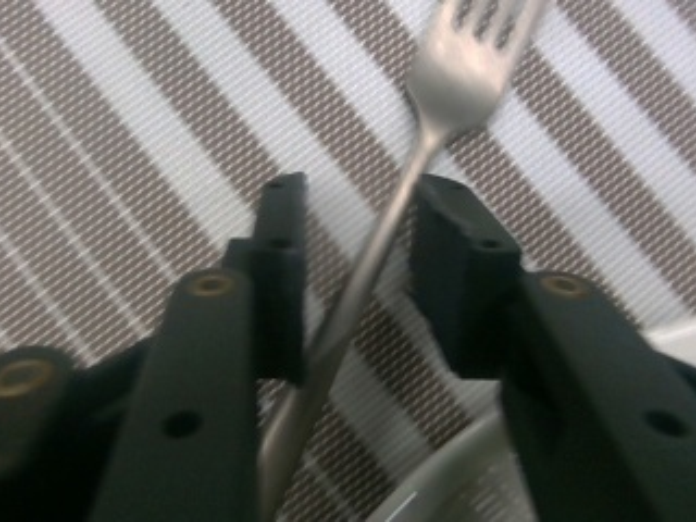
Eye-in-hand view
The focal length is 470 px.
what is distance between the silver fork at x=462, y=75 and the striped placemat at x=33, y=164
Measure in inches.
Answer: 3.9
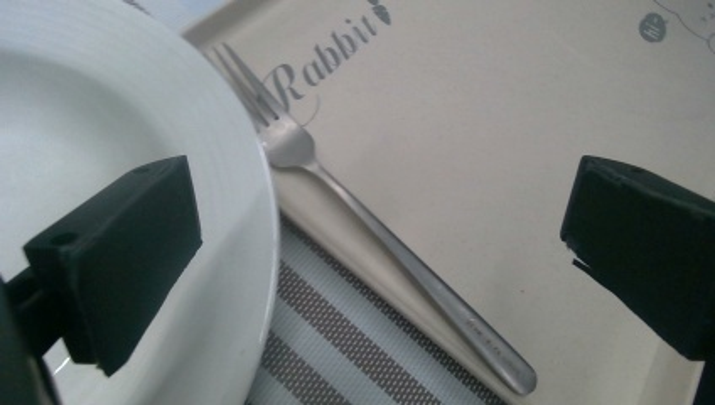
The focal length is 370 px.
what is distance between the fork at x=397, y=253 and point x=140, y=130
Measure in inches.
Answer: 4.4
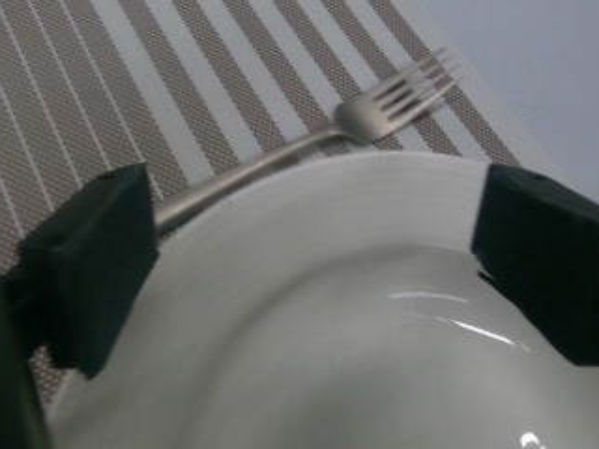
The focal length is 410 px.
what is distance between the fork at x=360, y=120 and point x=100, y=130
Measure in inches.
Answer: 4.3
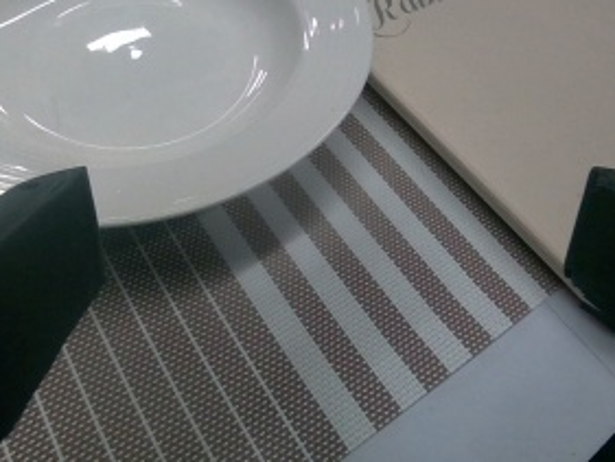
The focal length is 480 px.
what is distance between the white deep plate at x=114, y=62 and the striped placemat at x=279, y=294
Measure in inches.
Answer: 5.4
